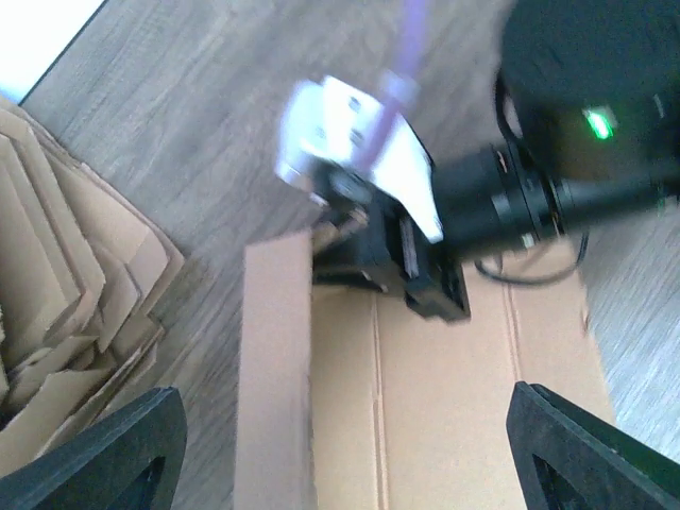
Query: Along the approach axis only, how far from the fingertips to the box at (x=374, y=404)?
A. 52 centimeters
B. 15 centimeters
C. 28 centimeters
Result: B
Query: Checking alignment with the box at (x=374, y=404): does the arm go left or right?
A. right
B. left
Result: A
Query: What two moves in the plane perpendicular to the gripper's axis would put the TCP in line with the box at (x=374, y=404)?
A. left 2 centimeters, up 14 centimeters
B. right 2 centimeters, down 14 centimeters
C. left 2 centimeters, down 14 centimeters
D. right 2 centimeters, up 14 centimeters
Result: B
